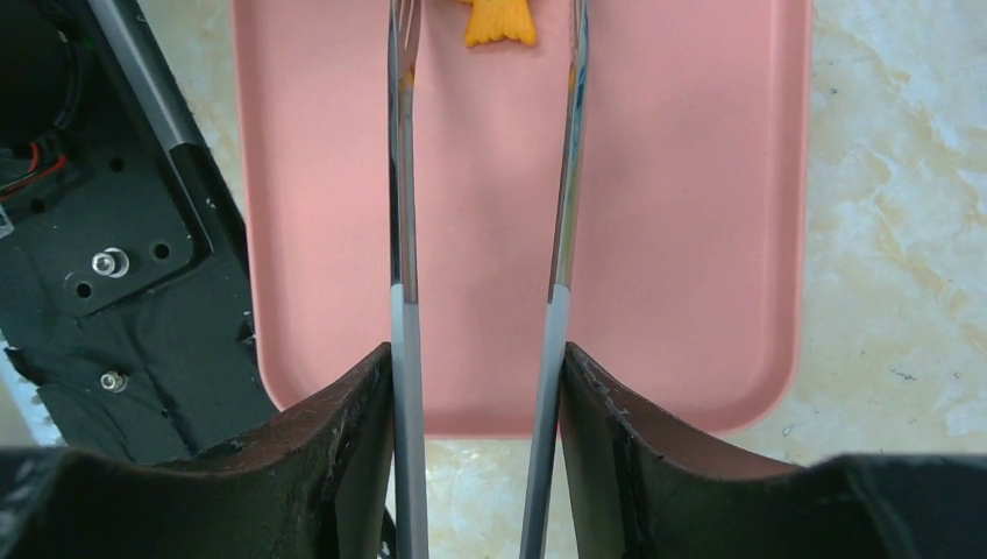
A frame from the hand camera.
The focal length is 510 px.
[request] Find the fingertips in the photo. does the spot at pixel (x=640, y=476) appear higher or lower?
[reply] lower
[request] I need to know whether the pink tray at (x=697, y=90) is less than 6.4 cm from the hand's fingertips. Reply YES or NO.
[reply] NO
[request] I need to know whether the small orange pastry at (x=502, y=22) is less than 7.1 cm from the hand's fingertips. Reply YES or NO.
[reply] NO
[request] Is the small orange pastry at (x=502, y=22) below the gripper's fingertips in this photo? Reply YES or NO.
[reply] NO
